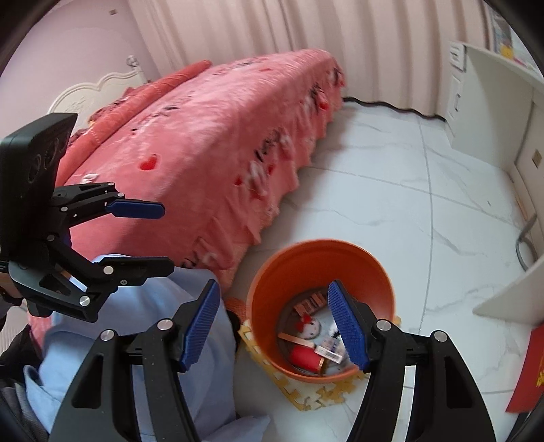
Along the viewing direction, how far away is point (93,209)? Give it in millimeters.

141 millimeters

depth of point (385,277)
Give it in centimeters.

26.4 centimeters

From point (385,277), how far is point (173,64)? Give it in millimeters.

2616 millimeters

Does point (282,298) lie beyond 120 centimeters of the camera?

No

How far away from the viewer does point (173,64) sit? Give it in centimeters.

157.7 centimeters

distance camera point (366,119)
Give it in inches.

46.7 inches

